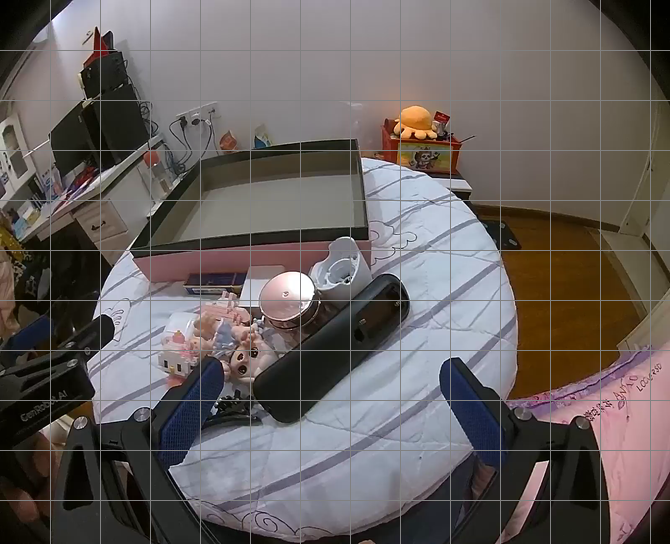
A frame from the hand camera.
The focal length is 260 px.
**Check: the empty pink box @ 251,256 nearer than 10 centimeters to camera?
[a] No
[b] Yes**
a

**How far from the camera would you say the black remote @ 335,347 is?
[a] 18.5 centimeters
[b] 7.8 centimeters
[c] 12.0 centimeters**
a

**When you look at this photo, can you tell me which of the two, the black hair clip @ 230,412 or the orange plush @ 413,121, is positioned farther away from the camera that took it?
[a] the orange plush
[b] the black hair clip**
a

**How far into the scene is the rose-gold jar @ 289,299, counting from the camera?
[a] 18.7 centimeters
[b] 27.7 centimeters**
a

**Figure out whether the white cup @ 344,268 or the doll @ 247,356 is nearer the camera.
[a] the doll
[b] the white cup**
a

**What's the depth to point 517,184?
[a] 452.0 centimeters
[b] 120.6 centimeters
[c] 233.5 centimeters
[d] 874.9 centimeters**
b

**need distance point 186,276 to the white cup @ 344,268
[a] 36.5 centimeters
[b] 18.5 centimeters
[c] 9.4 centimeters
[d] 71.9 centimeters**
b

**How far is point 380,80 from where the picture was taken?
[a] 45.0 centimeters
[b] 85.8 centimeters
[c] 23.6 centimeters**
b

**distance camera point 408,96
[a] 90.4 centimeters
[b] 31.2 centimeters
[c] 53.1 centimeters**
a

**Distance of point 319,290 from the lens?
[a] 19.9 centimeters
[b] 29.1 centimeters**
a

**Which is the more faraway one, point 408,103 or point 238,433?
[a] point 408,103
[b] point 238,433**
a

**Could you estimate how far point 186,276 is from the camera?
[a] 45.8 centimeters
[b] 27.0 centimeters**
b

